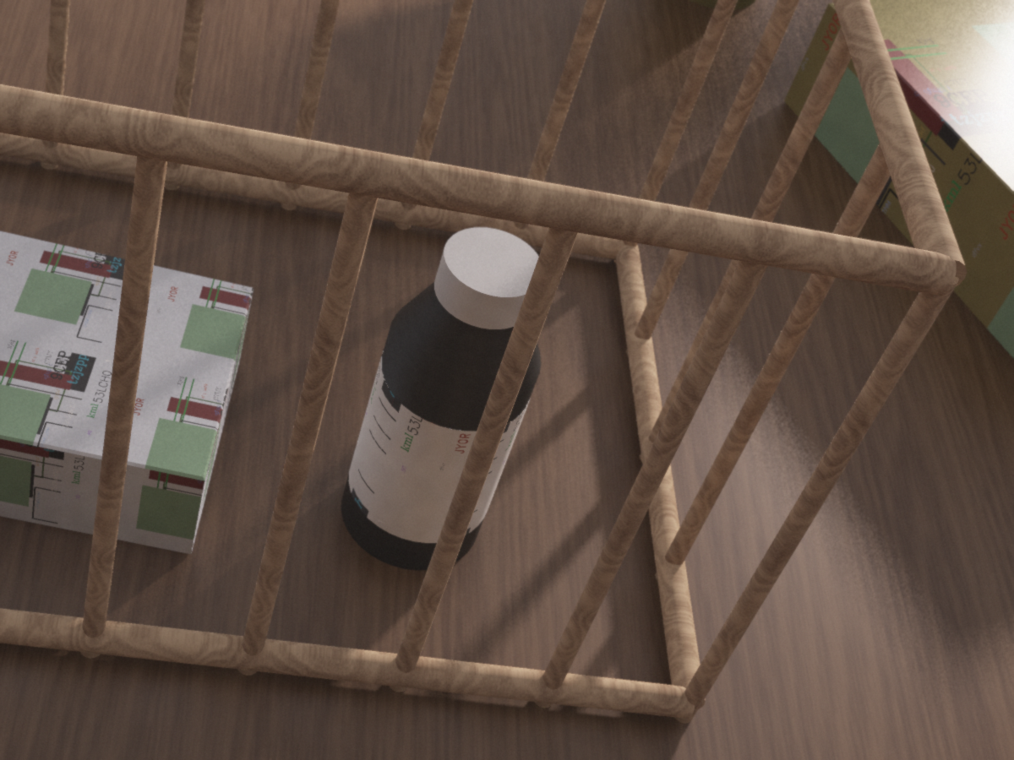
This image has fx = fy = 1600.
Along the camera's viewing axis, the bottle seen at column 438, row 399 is 475 millimeters out.
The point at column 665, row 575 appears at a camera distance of 544 millimeters.
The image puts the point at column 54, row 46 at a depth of 583 millimeters.
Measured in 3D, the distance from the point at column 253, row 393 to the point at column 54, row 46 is 148 millimeters.
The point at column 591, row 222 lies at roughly 362 millimeters from the camera.
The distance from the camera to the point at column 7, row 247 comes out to 533 millimeters.
